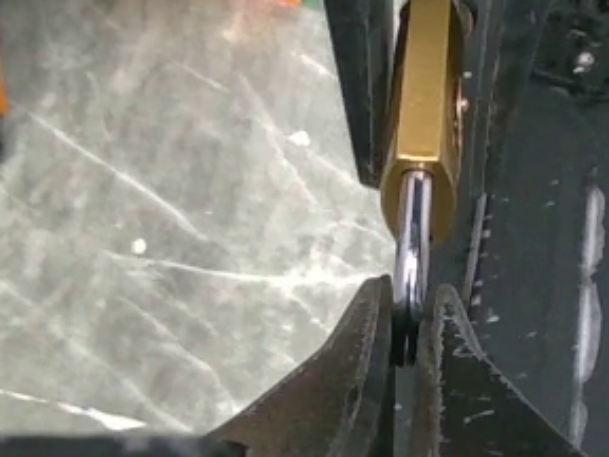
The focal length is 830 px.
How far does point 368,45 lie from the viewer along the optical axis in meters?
0.138

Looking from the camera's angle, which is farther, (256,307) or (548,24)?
(548,24)

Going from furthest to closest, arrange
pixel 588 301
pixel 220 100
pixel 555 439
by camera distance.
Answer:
pixel 220 100 → pixel 588 301 → pixel 555 439

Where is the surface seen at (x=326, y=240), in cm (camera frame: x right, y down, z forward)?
(1.3, 0.6, 44.8)

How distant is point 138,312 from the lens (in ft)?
1.378

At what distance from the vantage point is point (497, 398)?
0.295 ft

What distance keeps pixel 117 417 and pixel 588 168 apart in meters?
0.295

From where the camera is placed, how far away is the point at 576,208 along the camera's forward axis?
1.542ft

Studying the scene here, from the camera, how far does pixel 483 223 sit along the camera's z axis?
46.4cm

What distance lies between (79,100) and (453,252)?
218 mm

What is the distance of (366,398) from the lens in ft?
0.301

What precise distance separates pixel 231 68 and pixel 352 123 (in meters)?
0.350

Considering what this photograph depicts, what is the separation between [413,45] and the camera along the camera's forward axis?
13.2cm

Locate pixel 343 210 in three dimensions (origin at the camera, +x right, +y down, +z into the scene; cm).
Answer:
(2.2, -1.0, 45.7)

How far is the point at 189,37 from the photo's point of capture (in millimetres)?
496

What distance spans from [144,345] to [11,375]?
0.058 meters

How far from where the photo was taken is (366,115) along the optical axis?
0.147 m

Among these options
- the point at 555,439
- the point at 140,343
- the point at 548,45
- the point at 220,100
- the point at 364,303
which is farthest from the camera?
the point at 548,45

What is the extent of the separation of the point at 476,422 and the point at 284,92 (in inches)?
16.35

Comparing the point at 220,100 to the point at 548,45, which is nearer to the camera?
the point at 220,100

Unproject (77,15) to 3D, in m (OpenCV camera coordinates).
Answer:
(-0.126, -0.121, 0.493)

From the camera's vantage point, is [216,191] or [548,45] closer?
[216,191]

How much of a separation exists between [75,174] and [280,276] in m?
0.117
